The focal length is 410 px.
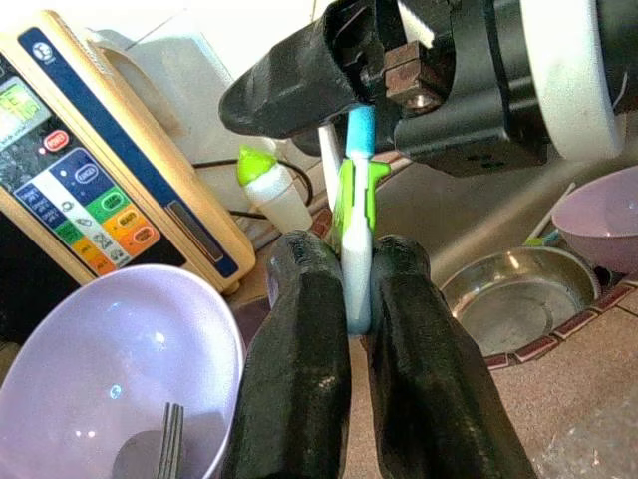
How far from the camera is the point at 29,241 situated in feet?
1.103

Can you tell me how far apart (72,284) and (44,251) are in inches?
1.41

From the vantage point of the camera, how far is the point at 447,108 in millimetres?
86

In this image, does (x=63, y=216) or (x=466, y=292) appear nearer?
(x=63, y=216)

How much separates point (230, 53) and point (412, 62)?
0.462m

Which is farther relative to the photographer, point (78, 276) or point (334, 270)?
point (78, 276)

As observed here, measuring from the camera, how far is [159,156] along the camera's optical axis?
0.346 m

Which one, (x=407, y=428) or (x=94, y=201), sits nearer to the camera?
(x=407, y=428)

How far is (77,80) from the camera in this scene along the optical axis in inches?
12.39

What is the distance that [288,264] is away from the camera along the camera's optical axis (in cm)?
8.5

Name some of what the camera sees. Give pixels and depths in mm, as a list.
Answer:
- green-and-blue toothbrush (356, 214): 96 mm
- fork (167, 439): 206 mm

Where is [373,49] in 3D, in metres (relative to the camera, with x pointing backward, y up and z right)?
(-0.092, 0.044, 0.012)

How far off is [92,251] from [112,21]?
279 millimetres

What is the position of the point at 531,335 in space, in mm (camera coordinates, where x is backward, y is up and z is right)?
(-364, -85, 191)

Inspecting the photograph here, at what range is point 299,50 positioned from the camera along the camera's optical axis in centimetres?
10.7

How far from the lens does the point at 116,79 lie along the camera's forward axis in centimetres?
35.7

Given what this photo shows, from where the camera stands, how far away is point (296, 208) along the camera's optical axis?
444 millimetres

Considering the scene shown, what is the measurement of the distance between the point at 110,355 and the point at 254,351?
0.235 m
